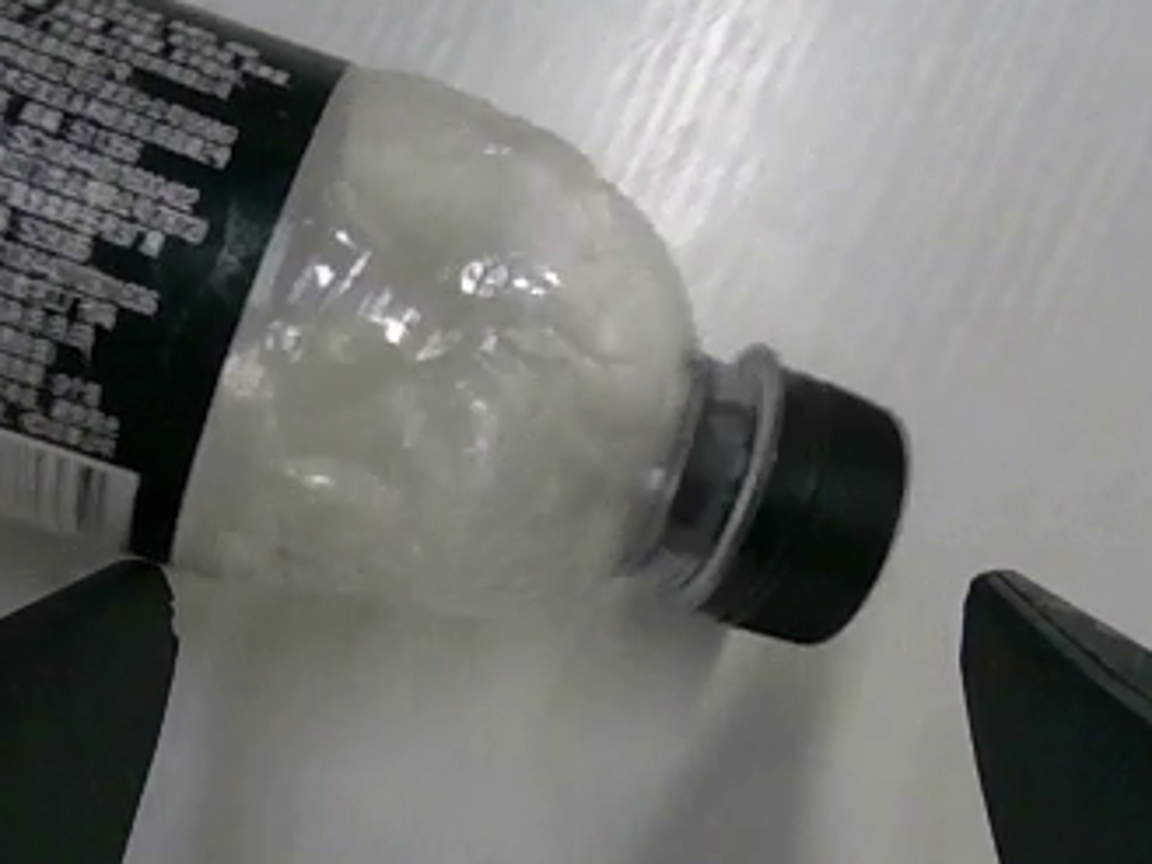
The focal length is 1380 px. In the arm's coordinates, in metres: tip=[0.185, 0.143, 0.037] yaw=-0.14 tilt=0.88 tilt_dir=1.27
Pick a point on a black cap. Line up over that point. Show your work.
Black cap: pixel (803, 571)
Where the gripper would land: (558, 600)
Gap right in the image ~ 0.026 m
Gap up in the image ~ 0.003 m
Image right, in the arm's axes = (cos(yaw), sin(yaw)) = (cos(-0.14), sin(-0.14)) = (0.990, -0.140)
Image up, in the arm's axes = (-sin(yaw), cos(yaw)) = (0.140, 0.990)
Move = gap right * image right + gap up * image up = 0.026 * (0.990, -0.140) + 0.003 * (0.140, 0.990) = (0.026, -0.001) m
Target = tip + move = (0.185, 0.143) + (0.026, -0.001) = (0.211, 0.142) m
Length of the move = sqrt(0.026**2 + (-0.001)**2) = 0.026 m
Lined up before the move (within 0.02 m)? 0.026 >= 0.02, so no
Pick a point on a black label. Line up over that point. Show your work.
Black label: pixel (33, 162)
Where the gripper would land: (558, 600)
Gap right in the image ~ -0.049 m
Gap up in the image ~ 0.043 m
Image right, in the arm's axes = (cos(yaw), sin(yaw)) = (cos(-0.14), sin(-0.14)) = (0.990, -0.140)
Image up, in the arm's axes = (-sin(yaw), cos(yaw)) = (0.140, 0.990)
Move = gap right * image right + gap up * image up = -0.049 * (0.990, -0.140) + 0.043 * (0.140, 0.990) = (-0.042, 0.049) m
Target = tip + move = (0.185, 0.143) + (-0.042, 0.049) = (0.143, 0.192) m
Length of the move = sqrt((-0.042)**2 + 0.049**2) = 0.065 m
Lined up before the move (within 0.02 m)? 0.065 >= 0.02, so no
